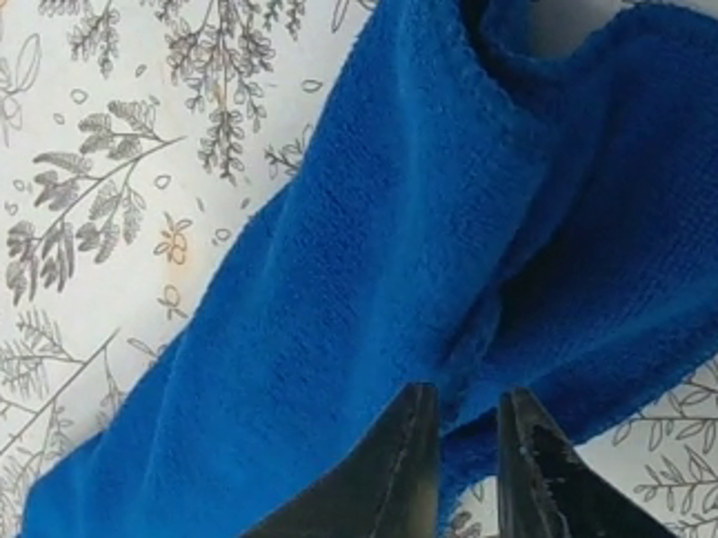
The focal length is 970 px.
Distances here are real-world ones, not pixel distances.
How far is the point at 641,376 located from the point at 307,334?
63 mm

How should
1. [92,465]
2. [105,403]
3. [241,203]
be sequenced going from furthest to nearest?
1. [105,403]
2. [92,465]
3. [241,203]

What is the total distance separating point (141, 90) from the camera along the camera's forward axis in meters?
0.24

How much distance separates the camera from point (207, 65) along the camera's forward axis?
0.736 ft

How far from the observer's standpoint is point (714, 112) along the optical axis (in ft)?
0.46

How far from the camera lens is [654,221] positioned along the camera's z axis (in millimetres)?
150

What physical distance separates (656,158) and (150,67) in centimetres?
13.6

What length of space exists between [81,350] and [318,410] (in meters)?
0.13

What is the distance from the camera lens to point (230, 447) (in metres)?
0.21

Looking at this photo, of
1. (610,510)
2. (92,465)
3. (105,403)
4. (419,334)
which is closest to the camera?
(610,510)

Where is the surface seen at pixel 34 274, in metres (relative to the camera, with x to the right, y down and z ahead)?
(-0.097, 0.002, 0.305)

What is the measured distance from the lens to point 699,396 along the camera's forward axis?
160 mm

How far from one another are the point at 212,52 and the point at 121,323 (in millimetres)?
92

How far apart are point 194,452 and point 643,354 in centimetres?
10.5

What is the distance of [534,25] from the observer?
0.536 feet

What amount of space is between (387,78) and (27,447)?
0.770ft

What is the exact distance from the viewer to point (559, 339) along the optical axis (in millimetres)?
162

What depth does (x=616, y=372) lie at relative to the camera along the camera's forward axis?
0.534 feet

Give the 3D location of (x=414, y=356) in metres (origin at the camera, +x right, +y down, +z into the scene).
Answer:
(0.010, 0.015, 0.162)

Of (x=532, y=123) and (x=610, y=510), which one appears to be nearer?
(x=610, y=510)

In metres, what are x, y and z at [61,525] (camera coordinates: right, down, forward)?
(-0.088, 0.077, 0.297)

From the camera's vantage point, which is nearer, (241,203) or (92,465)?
(241,203)

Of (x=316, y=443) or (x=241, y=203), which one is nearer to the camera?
(x=316, y=443)
